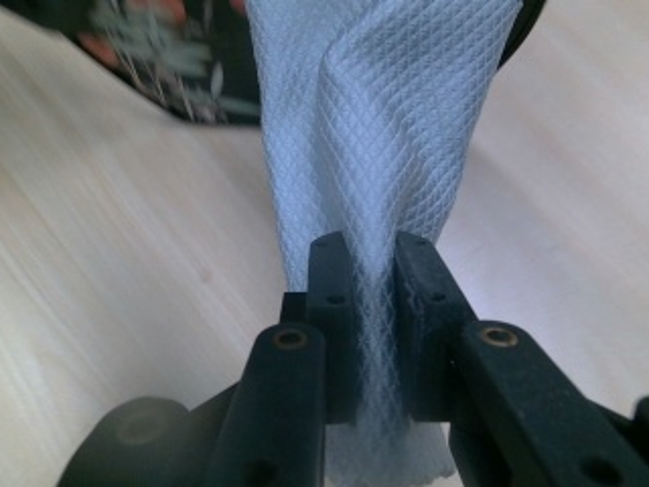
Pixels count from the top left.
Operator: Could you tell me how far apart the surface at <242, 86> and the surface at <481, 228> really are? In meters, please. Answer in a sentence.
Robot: The Euclidean distance from the surface at <242, 86> to the surface at <481, 228> measures 0.127 metres.
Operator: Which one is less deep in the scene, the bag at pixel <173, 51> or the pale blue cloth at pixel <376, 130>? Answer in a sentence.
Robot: Between the bag at pixel <173, 51> and the pale blue cloth at pixel <376, 130>, the one closer to the camera is the pale blue cloth.
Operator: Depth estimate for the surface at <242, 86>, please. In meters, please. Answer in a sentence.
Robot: The z-distance from the camera to the surface at <242, 86> is 0.195 metres.
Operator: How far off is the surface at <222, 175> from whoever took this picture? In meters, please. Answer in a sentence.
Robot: Relative to the camera, the surface at <222, 175> sits at a depth of 0.216 metres.
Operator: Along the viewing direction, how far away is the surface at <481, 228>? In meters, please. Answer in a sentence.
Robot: Measured from the camera, the surface at <481, 228> is 0.206 metres away.
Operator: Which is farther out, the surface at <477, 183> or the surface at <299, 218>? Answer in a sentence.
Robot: Comparing the surface at <477, 183> with the surface at <299, 218>, the object at greater depth is the surface at <477, 183>.
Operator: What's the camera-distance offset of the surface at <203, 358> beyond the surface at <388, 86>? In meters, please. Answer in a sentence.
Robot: The camera's distance to the surface at <203, 358> is greater than its distance to the surface at <388, 86> by 0.098 metres.
